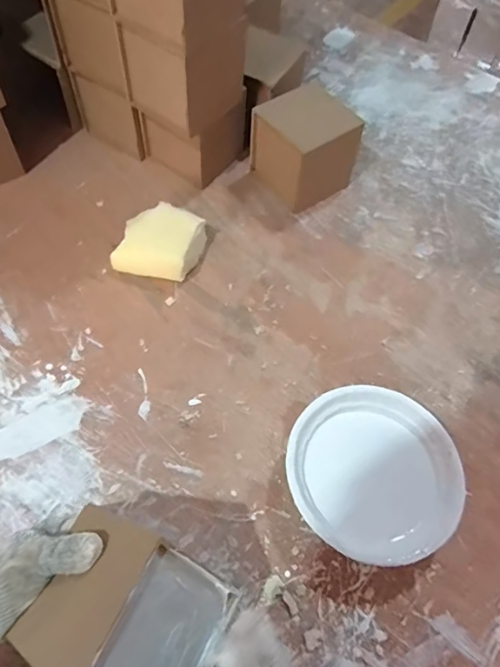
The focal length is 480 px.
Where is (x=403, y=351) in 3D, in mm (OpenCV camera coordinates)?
(194, 23, 612)

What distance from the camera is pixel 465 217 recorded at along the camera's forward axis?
2.391ft

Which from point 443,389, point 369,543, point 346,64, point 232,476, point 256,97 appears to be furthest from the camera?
point 346,64

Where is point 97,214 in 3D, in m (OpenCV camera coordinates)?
(-0.217, -0.169, 0.686)

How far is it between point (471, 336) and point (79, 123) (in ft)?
2.180

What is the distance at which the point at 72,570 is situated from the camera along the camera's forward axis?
357 millimetres

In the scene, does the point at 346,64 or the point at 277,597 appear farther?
the point at 346,64

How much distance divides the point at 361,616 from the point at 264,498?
0.141 metres

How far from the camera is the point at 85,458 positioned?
515mm

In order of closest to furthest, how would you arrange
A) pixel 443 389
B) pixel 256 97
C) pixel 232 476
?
pixel 232 476 → pixel 443 389 → pixel 256 97

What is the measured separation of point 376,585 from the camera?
47.9cm

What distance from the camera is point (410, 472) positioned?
1.625ft

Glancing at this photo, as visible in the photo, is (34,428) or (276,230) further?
(276,230)

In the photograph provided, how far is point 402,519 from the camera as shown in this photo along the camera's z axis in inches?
18.63

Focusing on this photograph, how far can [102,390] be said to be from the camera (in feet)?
1.835

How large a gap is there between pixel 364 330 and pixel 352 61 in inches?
22.44

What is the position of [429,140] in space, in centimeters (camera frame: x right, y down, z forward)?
(29.6, -31.9, 81.1)

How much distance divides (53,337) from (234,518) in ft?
1.002

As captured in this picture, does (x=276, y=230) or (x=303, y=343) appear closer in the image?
(x=303, y=343)

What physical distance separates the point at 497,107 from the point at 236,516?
81.8 cm

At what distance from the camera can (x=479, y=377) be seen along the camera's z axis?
60.1 centimetres

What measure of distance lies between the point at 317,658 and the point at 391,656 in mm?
70

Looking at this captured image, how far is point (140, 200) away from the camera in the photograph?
70.7cm
